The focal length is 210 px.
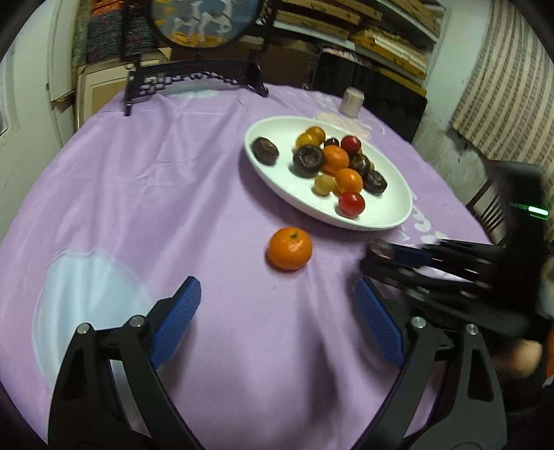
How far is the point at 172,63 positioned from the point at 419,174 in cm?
65.4

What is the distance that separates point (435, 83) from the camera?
110.8 cm

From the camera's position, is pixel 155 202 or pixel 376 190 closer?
pixel 155 202

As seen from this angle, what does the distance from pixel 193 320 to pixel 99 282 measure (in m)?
0.087

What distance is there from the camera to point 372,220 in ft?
0.833

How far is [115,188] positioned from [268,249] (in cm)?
19.3

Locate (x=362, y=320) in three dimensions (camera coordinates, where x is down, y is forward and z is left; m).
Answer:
(0.091, 0.165, -0.076)

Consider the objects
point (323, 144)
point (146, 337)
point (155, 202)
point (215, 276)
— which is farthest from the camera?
point (323, 144)

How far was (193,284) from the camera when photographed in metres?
0.106

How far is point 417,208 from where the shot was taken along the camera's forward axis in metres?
0.316

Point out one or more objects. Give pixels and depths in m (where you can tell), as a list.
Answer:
- orange mandarin (290, 248): 0.171 m
- wooden chair (485, 208)
- black stand (197, 74): 0.439 m
- plate (277, 135): 0.325 m
- small pale jar (351, 100): 0.551 m

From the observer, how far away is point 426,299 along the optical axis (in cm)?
10.5

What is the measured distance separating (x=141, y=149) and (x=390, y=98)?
1554 millimetres

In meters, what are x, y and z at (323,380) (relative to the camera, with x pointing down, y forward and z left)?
(0.119, 0.123, -0.034)

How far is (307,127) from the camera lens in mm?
361

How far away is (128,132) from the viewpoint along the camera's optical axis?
0.943 ft

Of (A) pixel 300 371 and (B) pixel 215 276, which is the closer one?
(A) pixel 300 371

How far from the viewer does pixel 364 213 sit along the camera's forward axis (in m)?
0.261
